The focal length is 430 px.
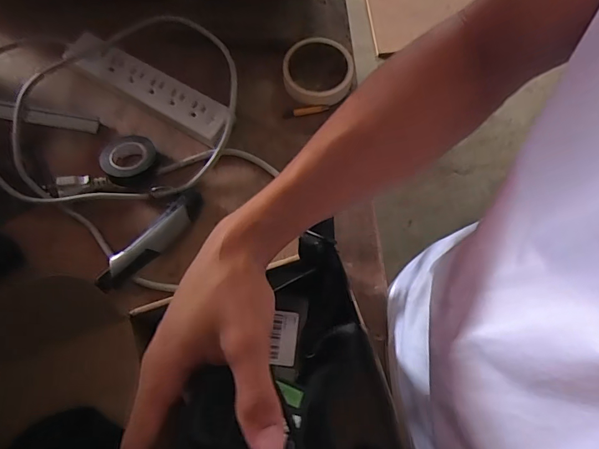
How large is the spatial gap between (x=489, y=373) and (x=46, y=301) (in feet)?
1.338

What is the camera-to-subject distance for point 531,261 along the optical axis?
270 millimetres

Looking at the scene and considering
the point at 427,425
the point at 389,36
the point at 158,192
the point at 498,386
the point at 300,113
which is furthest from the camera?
the point at 389,36

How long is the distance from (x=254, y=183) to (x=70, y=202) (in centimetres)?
21.3

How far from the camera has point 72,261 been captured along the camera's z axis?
0.503 meters

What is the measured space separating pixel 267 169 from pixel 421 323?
26.9 cm

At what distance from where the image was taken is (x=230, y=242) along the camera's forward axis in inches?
10.92

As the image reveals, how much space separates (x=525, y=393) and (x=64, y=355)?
0.395m

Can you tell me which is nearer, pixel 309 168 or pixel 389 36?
pixel 309 168

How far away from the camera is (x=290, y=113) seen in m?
0.558

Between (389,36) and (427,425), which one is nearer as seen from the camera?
(427,425)

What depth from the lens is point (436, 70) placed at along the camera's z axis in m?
0.306

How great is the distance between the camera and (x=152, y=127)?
562 mm

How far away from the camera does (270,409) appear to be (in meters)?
0.239

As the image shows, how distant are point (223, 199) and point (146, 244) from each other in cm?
10.4

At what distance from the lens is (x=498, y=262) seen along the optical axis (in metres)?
0.301

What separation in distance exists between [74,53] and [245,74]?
0.224 metres

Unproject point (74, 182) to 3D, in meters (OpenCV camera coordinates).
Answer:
(-0.264, -0.049, 0.509)

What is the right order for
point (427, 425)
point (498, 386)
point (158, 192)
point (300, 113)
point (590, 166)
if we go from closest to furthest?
point (590, 166) < point (498, 386) < point (427, 425) < point (158, 192) < point (300, 113)

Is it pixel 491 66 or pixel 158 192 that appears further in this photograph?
pixel 158 192

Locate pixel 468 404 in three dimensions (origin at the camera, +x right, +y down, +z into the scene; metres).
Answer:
(0.114, 0.122, 0.293)

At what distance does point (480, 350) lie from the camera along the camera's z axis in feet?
0.926

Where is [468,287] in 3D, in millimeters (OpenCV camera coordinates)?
(124, 46, 318)
